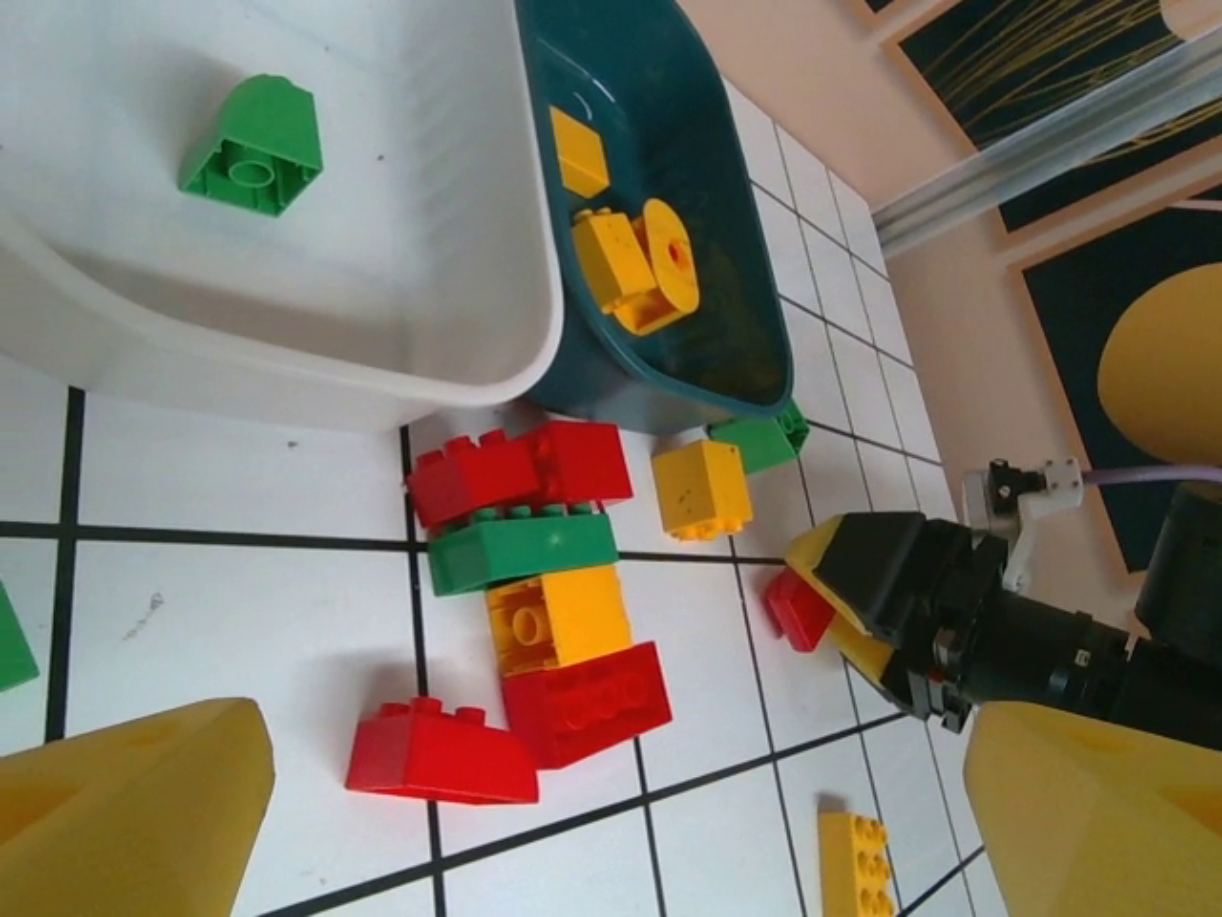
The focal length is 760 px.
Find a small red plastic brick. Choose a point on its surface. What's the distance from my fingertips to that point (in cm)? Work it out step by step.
Where the fingertips would meet: at (618, 738), depth ≈ 9.4 cm
Small red plastic brick: at (799, 612), depth ≈ 40.4 cm
Forward = object depth - fingertip depth = 40.4 - 9.4 = 31.0 cm
Right of the fingertips ≈ 10.1 cm
Down from the fingertips ≈ 4.6 cm
Total distance = sqrt(forward^2 + right^2 + down^2) = sqrt(31.0^2 + 10.1^2 + 4.6^2) = 32.9 cm
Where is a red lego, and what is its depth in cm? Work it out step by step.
Location: (422, 753)
Edges: (356, 740), (531, 760)
Size in the image = sqrt((531 - 356)^2 + (760 - 740)^2) = 176 px
Physical size ≈ 5.2 cm
Depth = focal length * physical size / size in the image = 760 * 5.2 / 176 = 22.5 cm
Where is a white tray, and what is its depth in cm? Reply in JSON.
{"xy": [396, 297], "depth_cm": 28.3}
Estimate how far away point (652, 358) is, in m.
0.398
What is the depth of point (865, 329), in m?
0.672
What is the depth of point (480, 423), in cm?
29.7
